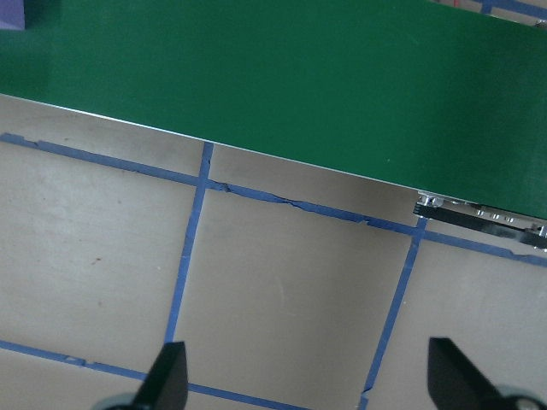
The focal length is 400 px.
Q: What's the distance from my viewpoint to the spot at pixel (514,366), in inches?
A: 18.1 inches
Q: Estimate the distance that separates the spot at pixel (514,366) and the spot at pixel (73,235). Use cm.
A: 52.6 centimetres
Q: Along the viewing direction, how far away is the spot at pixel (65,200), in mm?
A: 429 millimetres
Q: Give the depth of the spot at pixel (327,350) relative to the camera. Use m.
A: 0.459 metres
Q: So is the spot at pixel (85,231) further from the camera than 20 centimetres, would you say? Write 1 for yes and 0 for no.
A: 1
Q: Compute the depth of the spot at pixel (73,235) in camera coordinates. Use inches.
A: 17.2 inches
